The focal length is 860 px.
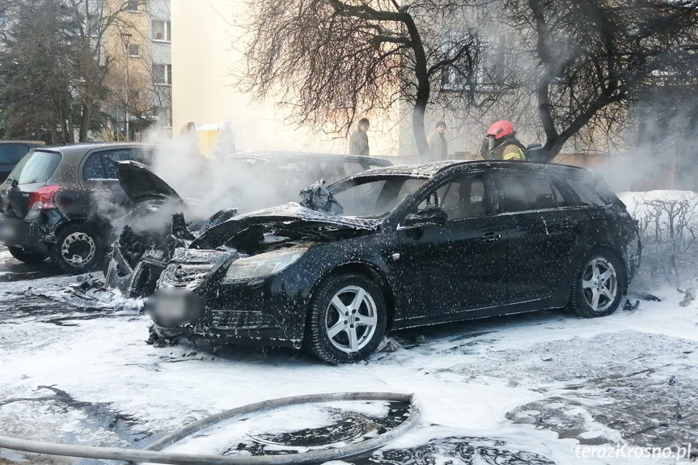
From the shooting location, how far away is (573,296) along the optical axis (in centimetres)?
768

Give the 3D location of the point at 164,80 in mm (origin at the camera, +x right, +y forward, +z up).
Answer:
(-11779, 55219, 9713)

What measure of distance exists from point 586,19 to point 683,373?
6.71 meters

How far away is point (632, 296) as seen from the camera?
880 cm

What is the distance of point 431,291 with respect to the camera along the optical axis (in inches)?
264

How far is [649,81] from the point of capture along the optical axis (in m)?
11.8

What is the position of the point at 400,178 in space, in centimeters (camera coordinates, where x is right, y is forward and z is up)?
(45, 745, 47)

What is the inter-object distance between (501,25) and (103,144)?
591 cm

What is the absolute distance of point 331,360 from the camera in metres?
6.18

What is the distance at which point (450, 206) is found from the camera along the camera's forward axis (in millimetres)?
7094

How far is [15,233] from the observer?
1132cm

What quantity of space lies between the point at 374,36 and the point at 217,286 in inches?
284

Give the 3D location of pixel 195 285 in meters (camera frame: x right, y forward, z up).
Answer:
(-1.14, 6.42, -0.40)

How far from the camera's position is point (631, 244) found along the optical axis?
809 centimetres

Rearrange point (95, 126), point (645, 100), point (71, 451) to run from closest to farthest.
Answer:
point (71, 451) < point (645, 100) < point (95, 126)

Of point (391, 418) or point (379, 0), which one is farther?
point (379, 0)

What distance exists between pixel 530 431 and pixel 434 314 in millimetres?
2198

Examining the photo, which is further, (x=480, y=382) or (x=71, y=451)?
(x=480, y=382)

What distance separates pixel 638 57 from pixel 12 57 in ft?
97.9

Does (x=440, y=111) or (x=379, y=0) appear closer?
(x=379, y=0)

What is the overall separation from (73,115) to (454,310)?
3417 cm

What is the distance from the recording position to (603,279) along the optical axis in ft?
25.9

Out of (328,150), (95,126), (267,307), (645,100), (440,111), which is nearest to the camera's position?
(267,307)
